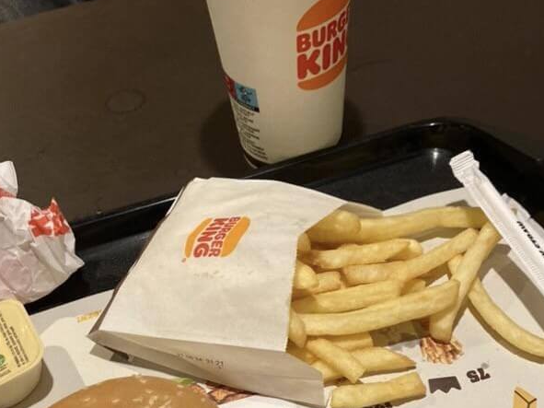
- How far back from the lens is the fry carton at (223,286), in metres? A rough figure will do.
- roughly 0.48 metres
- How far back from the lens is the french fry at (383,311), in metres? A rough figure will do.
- roughly 0.47 metres
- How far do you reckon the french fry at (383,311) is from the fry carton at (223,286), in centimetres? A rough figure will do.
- roughly 7 centimetres
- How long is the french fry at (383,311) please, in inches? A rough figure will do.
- roughly 3 inches
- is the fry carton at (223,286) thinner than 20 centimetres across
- yep
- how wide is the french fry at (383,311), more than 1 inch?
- nope
